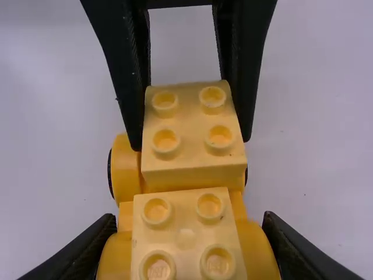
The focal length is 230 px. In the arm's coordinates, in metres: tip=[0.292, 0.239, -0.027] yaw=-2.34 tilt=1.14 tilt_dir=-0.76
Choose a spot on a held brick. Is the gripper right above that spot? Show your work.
Held brick: at (193, 134)
Spot straight below the gripper: (188, 226)
Offset right in the image ≈ 0.002 m
Offset up in the image ≈ 0.019 m
Image right, in the arm's axes = (cos(yaw), sin(yaw)) = (cos(-2.34), sin(-2.34)) = (-0.696, -0.718)
Image up, in the arm's axes = (-sin(yaw), cos(yaw)) = (0.718, -0.696)
Move = offset right × image right + offset up × image up = 0.002 × (-0.696, -0.718) + 0.019 × (0.718, -0.696) = (0.012, -0.015) m
Goal = tip + move = (0.292, 0.239) + (0.012, -0.015) = (0.304, 0.224) m
Length of the move = √(0.012² + (-0.015)²) = 0.019 m
Lined up (within 0.02 m)? 0.019 < 0.02, so yes
